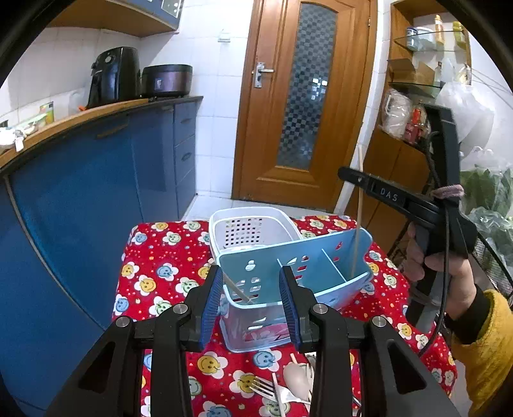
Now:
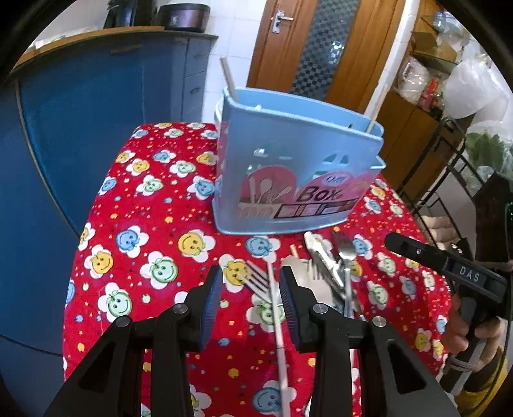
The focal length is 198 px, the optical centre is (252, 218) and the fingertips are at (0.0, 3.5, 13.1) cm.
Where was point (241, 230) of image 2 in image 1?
[248, 347]
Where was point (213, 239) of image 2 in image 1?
[225, 358]
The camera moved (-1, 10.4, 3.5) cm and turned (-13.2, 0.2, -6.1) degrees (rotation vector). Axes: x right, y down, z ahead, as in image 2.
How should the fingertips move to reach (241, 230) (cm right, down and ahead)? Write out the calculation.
Match in image 1: (248, 347)
Lens distortion: too large to triangulate
Depth ≈ 22.0 cm
Right of the camera = (x − centre x) × depth ÷ focal length = (241 − 252) × 22.0 ÷ 198 = -1.2 cm
Down from the camera = (y − centre y) × depth ÷ focal length = (230 − 218) × 22.0 ÷ 198 = 1.3 cm
From the fingertips = (right, down, depth) − fingertips = (-1.2, 1.3, 22.0) − (0.0, 3.5, 13.1) = (-1.2, -2.2, 8.9) cm
If I closed now, would that point be between the fingertips? no
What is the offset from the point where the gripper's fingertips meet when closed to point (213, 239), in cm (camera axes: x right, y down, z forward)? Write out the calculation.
Match in image 1: (225, 358)
Lens distortion: too large to triangulate
Depth ≈ 21.2 cm
Right of the camera = (x − centre x) × depth ÷ focal length = (213 − 252) × 21.2 ÷ 198 = -4.2 cm
Down from the camera = (y − centre y) × depth ÷ focal length = (239 − 218) × 21.2 ÷ 198 = 2.2 cm
From the fingertips = (right, down, depth) − fingertips = (-4.2, 2.2, 21.2) − (0.0, 3.5, 13.1) = (-4.2, -1.3, 8.1) cm
If I closed now, would that point be between the fingertips? no
